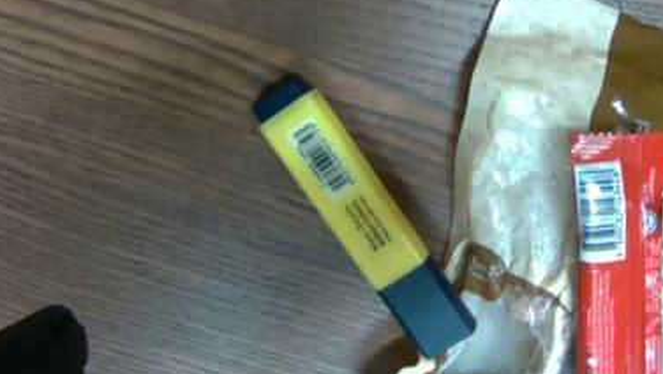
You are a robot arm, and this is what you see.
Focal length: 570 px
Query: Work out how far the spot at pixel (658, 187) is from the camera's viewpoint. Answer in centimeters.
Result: Approximately 17.9 centimeters.
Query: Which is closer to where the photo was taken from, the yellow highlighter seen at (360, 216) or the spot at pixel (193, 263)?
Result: The yellow highlighter seen at (360, 216).
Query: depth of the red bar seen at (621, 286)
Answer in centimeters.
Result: Approximately 18.4 centimeters.
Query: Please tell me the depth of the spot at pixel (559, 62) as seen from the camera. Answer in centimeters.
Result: Approximately 19.2 centimeters.
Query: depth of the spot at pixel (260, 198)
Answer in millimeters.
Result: Approximately 230 millimeters.
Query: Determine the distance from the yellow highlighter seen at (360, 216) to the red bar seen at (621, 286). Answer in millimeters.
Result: Approximately 92 millimeters.
